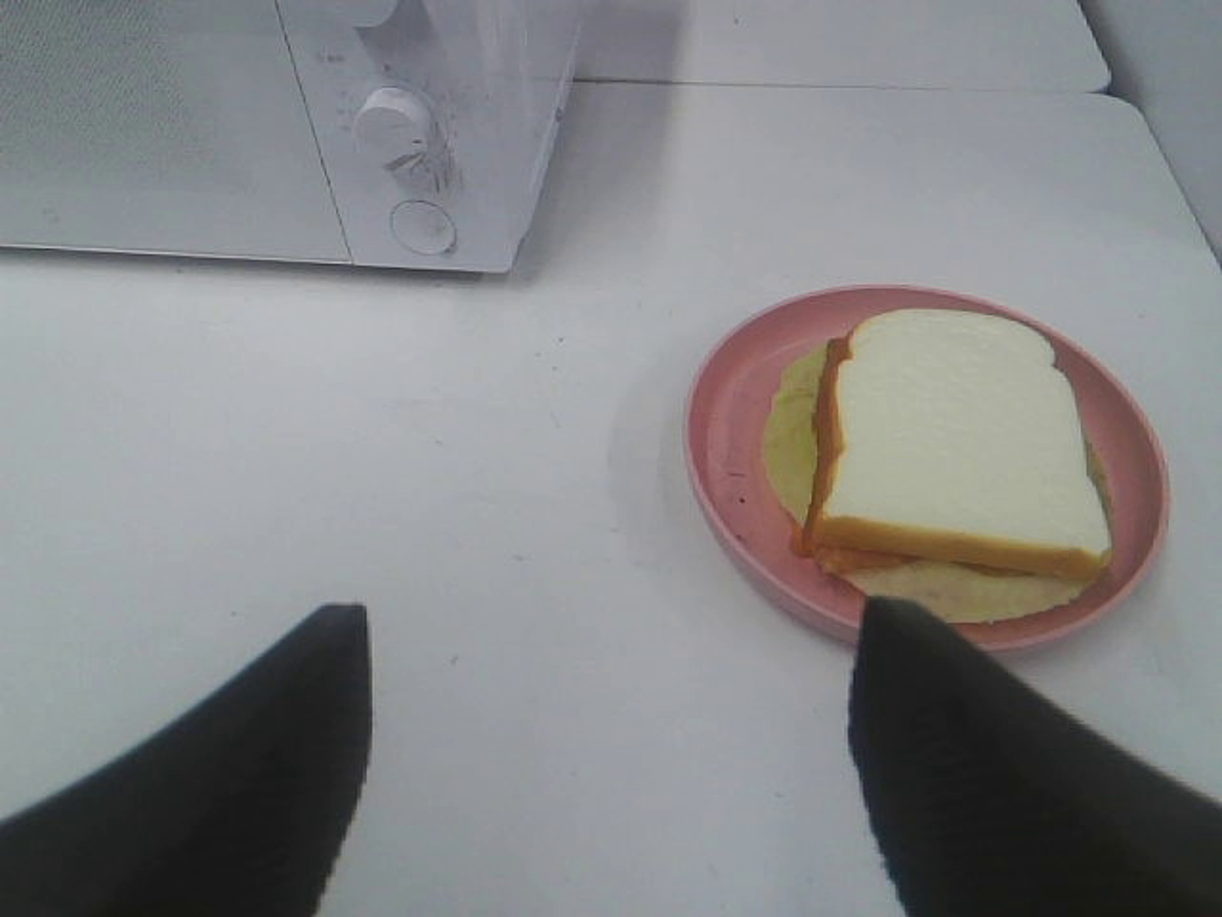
[request] Cropping in from just one edge, from which edge, top or bottom, would the sandwich near <951, 486> survive longer than the round button near <422, 228>?
[reply] top
[request] If I flick the boxy white microwave oven near <346, 132> sideways toward whichever left-or-right border of the image is closest, does it go right or left?
[reply] left
[request] If this photo were rotated 180 degrees, which side of the sandwich near <951, 486> would the boxy white microwave oven near <346, 132> be on: right or left?
[reply] right
